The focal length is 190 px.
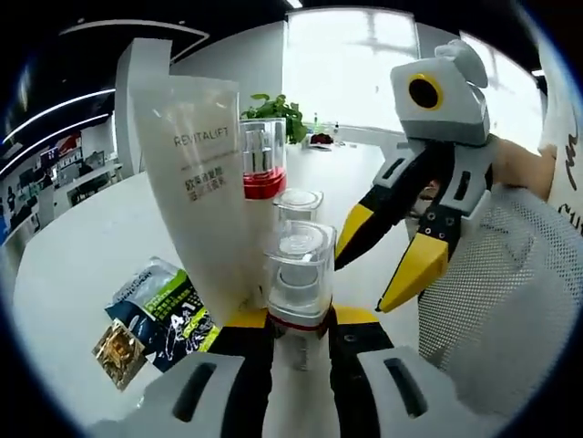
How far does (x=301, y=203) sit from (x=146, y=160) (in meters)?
0.079

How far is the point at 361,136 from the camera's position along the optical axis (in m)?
2.093

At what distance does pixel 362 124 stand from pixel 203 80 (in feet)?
7.956

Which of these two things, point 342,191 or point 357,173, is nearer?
point 342,191

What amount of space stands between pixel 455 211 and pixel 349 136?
7.705ft

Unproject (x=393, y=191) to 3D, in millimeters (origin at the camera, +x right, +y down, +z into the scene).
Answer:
(69, -19, 125)

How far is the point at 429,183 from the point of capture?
134 millimetres

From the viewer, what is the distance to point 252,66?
2.039 m

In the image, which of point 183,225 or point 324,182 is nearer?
point 183,225

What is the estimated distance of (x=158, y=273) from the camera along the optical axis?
0.201 metres

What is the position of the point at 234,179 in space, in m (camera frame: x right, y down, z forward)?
(-0.031, -0.019, 0.091)

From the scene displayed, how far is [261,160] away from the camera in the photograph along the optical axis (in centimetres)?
11.5

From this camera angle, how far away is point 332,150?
1130 mm

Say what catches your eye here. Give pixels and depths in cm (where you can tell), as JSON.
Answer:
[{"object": "tall white tube", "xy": [201, 195], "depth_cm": 7.3}, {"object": "small clear-capped bottle", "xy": [295, 203]}, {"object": "red-collared pump bottle", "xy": [259, 161], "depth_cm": 11.4}, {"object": "white desk", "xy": [73, 256]}]

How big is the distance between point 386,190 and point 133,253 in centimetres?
35.8

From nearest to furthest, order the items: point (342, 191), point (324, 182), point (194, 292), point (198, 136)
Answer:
point (198, 136) < point (194, 292) < point (342, 191) < point (324, 182)

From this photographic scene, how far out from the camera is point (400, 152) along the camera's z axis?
14.1 cm

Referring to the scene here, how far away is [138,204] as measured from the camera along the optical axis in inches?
15.65
